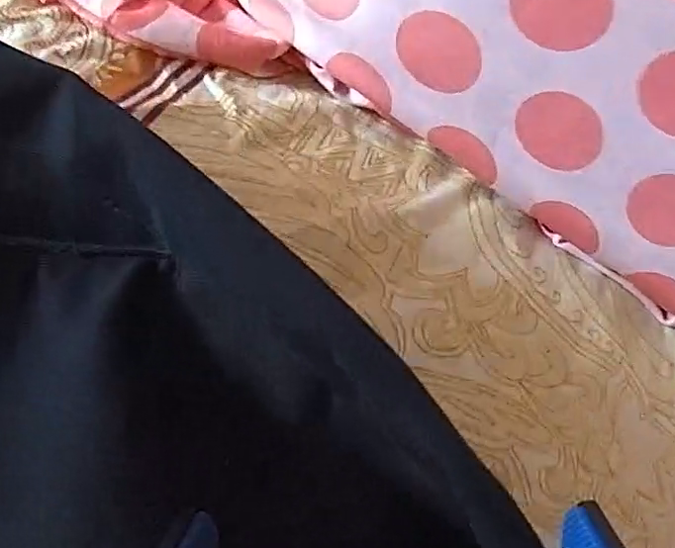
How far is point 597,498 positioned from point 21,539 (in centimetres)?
16.2

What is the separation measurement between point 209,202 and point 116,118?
3.3 cm

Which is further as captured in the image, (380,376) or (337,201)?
(337,201)

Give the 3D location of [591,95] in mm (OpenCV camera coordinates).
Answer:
(73, -55, 164)

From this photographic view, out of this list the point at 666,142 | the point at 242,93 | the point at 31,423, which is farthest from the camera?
the point at 242,93

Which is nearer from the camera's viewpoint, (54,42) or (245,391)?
(245,391)

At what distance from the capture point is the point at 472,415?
169 mm

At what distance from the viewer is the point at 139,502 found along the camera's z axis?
118mm

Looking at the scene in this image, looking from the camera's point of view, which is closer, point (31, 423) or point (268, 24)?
point (31, 423)

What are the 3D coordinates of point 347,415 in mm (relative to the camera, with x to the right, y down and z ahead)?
(2, 33, 140)

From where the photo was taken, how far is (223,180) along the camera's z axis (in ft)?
0.587

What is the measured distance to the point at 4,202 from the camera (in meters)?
0.130

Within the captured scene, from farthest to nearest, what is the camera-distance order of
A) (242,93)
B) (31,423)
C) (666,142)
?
(242,93), (666,142), (31,423)

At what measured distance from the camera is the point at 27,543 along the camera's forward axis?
107 millimetres

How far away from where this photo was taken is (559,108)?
0.560 ft

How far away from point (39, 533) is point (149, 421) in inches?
1.40

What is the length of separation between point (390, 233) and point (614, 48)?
0.088m

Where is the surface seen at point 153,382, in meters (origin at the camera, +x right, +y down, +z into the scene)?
(-0.041, 0.023, 0.130)

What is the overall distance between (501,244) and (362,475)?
10.0cm

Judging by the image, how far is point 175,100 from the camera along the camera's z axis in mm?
188

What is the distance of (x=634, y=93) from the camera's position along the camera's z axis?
0.158 m

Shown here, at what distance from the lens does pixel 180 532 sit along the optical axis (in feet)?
0.305

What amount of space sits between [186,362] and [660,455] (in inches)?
6.31
